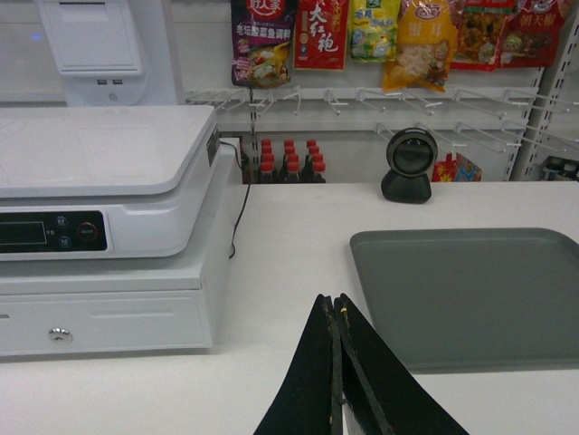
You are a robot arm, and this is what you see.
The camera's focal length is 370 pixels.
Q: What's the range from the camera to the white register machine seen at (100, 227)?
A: Roughly 0.309 m.
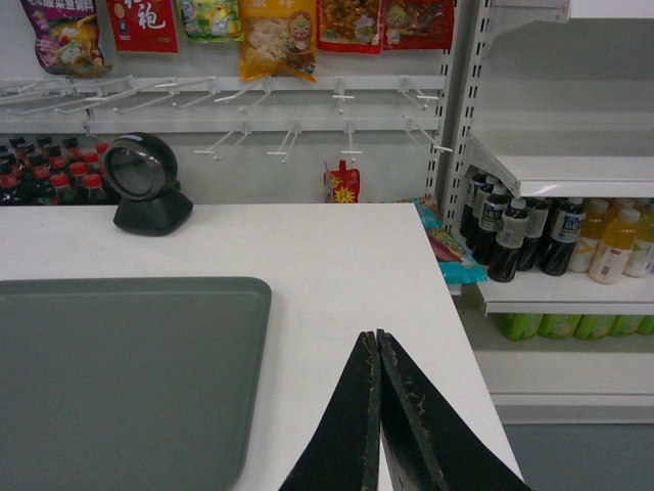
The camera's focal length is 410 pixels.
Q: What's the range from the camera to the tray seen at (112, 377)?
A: Roughly 0.374 m.
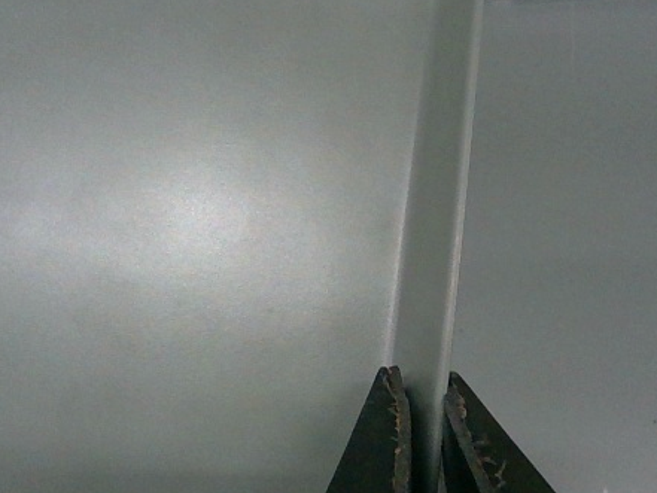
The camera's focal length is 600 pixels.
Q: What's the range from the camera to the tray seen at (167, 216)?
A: Roughly 0.116 m.
